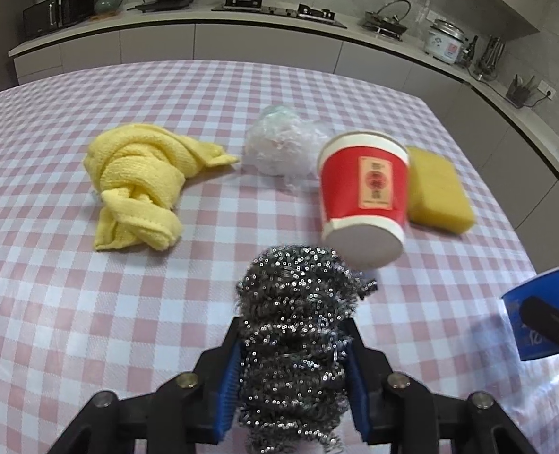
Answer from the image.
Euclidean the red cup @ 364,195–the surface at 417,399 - 13 cm.
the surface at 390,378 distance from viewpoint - 7 cm.
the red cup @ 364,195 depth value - 17 cm.
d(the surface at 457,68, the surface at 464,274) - 198 cm.
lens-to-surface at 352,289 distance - 10 cm.
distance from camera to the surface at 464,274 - 21 cm.
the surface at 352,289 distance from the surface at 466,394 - 14 cm.
